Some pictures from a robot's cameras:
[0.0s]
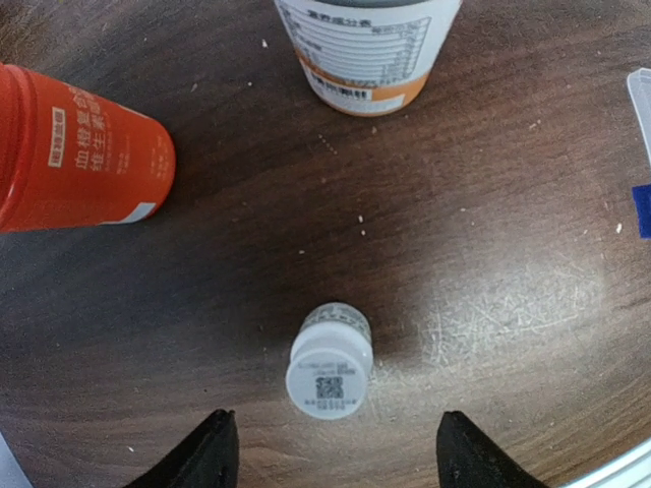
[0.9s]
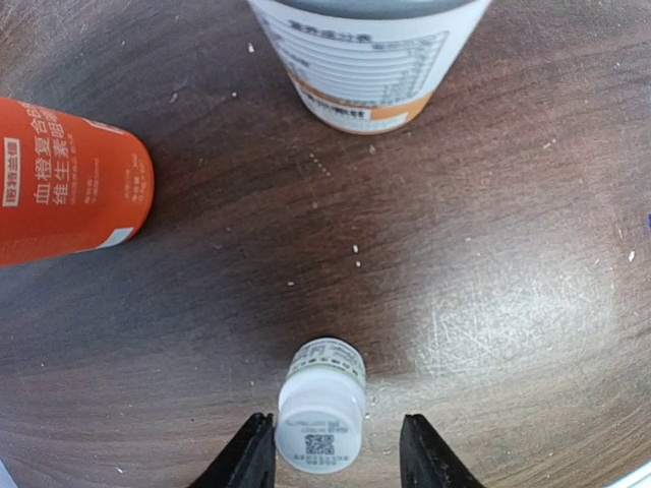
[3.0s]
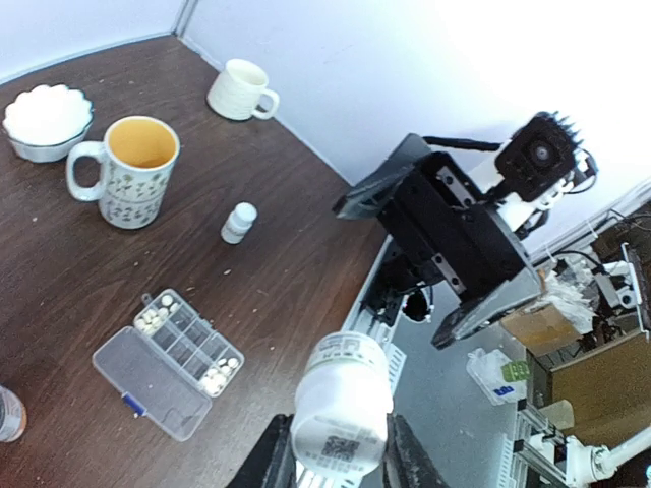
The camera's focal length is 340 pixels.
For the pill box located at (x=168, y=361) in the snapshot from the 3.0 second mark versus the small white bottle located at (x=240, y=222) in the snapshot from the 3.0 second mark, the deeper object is the small white bottle.
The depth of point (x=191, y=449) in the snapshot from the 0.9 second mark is 14.8 centimetres.
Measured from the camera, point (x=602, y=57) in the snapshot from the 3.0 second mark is 42.9 centimetres away.
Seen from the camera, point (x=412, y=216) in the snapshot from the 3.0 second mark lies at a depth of 24.1 centimetres.
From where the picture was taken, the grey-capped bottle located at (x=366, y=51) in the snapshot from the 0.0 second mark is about 7.5 centimetres away.
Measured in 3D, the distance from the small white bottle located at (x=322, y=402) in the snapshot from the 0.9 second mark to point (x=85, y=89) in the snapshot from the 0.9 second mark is 18.0 centimetres.
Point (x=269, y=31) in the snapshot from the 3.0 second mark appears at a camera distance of 64.5 centimetres.
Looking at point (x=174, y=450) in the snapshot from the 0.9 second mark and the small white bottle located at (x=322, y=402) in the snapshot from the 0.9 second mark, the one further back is point (x=174, y=450) in the snapshot from the 0.9 second mark.
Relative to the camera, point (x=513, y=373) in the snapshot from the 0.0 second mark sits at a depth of 14.4 centimetres.
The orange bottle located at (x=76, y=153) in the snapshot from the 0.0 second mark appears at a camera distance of 8.2 centimetres.
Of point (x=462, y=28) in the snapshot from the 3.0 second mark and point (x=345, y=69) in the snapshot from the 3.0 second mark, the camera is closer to point (x=462, y=28) in the snapshot from the 3.0 second mark.
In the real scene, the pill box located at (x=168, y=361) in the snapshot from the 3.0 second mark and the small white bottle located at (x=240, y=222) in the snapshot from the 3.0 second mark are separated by 20.2 centimetres, point to point.
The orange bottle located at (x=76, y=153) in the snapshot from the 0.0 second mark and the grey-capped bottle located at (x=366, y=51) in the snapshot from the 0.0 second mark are 9.0 centimetres apart.
